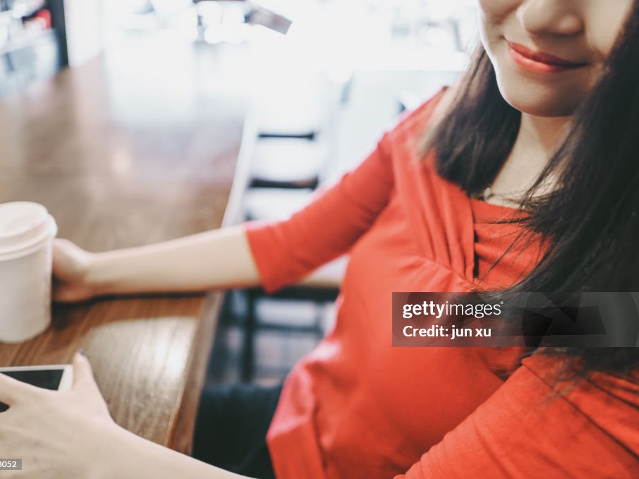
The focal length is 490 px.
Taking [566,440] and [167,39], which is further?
[167,39]

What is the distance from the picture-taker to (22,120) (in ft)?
5.20

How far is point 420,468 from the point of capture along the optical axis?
2.07 feet

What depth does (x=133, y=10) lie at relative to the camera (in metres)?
5.02

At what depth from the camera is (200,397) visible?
3.67 feet

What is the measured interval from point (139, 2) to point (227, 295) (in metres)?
4.18

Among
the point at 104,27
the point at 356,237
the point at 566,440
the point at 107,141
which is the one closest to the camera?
the point at 566,440

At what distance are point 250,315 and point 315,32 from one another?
3134 millimetres

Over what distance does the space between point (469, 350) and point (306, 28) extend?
3.54 meters

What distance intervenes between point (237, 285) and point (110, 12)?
15.3ft

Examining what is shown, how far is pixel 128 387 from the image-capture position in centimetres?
73

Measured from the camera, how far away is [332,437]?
84 centimetres

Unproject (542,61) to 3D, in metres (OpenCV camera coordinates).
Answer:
(0.27, -0.21, 0.58)

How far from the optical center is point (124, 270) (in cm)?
93

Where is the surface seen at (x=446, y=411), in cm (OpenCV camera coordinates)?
(18, 24, 69)

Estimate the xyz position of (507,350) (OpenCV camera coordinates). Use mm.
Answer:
(255, 151, 661)

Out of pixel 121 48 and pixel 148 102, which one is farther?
pixel 121 48

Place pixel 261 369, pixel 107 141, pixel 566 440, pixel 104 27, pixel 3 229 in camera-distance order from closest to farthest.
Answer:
pixel 566 440, pixel 3 229, pixel 107 141, pixel 261 369, pixel 104 27

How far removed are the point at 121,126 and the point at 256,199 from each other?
1.89ft

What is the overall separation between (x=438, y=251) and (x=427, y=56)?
493 cm

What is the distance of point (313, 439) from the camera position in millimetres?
873

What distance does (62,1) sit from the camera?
2.64 meters

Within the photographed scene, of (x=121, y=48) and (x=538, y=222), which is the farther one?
(x=121, y=48)
